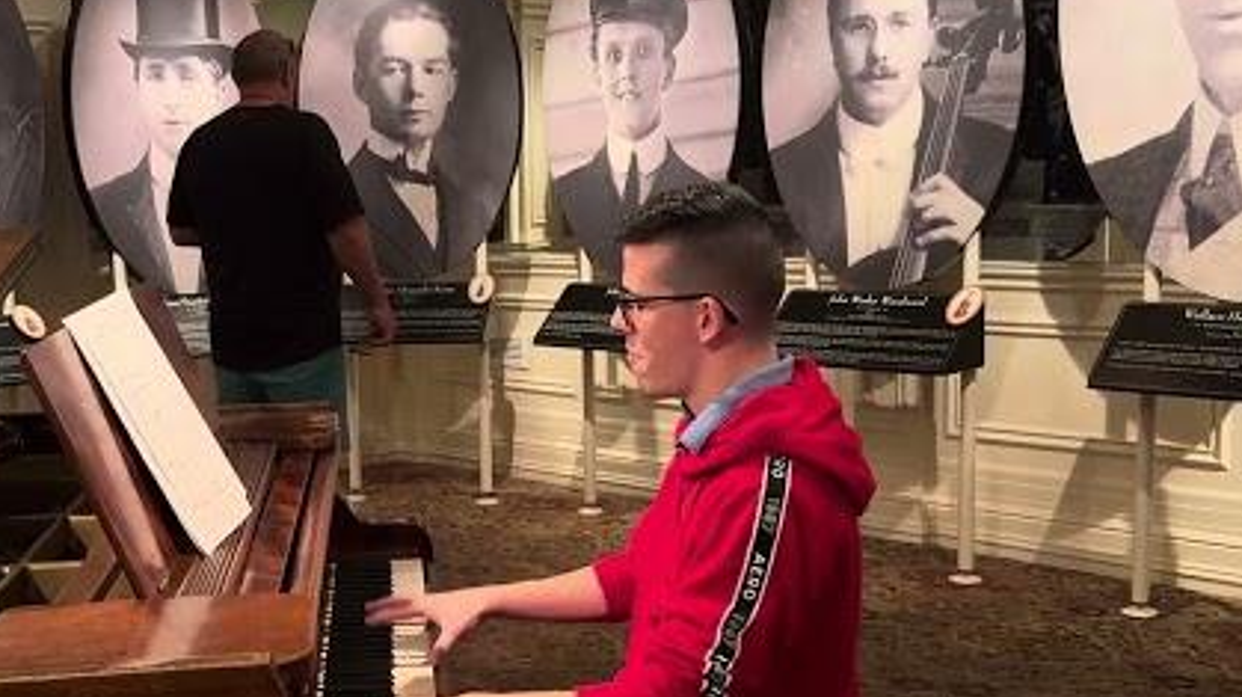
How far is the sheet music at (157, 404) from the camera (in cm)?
213.9
